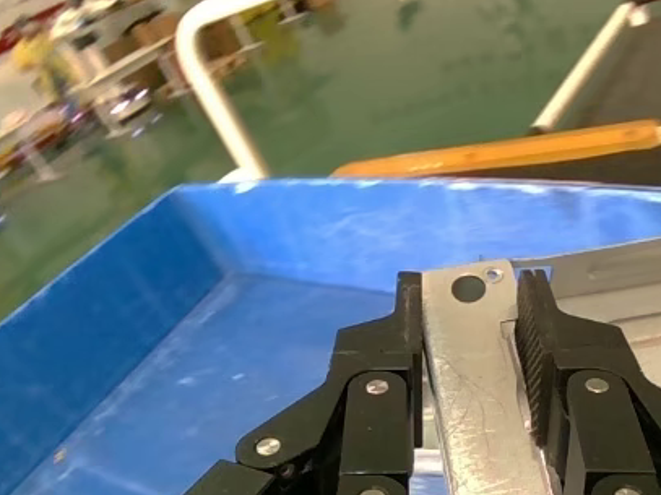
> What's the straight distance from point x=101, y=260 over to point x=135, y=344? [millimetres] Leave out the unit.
67
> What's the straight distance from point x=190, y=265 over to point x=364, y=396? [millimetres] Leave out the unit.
481
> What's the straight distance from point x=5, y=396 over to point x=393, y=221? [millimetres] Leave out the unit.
276
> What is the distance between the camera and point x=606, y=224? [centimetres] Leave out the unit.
37
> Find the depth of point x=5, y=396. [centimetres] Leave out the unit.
48
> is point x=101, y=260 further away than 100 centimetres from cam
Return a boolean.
false
